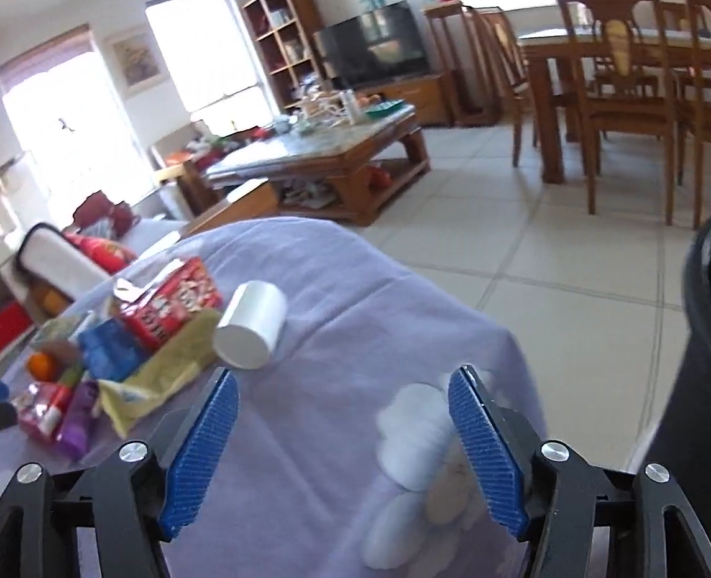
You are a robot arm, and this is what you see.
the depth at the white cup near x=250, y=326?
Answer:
24 centimetres
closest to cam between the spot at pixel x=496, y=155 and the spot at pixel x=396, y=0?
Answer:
the spot at pixel x=496, y=155
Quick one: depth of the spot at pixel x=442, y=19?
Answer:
266 centimetres
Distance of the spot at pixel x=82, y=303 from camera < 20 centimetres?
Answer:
no
